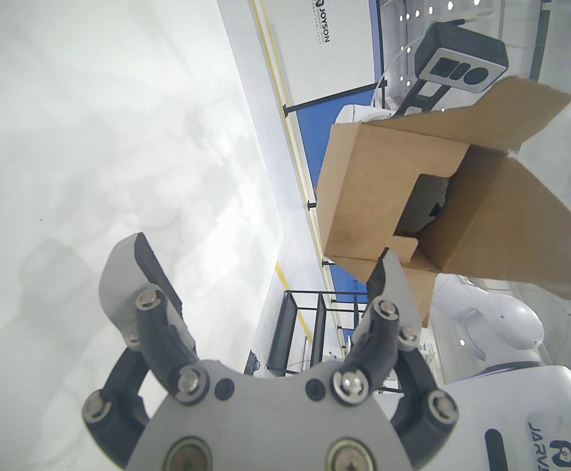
[request] How far is the point at [258, 71] to the carton at [370, 188]?
[reply] In the real scene, the point at [258, 71] and the carton at [370, 188] are separated by 2.58 meters, point to point.
[request] how far away is the point at [252, 86] from the point at [253, 63]
[reply] In the real scene, the point at [253, 63] and the point at [252, 86] are separated by 0.28 meters, point to point.
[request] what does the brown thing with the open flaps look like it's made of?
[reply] cardboard
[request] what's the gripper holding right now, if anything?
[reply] nothing
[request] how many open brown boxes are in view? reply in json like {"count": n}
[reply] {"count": 1}
[request] Could you figure out which of the point at [253, 63] and the carton at [370, 188] is farther away?
[reply] Between the point at [253, 63] and the carton at [370, 188], the greater distance from the camera belongs to the point at [253, 63].
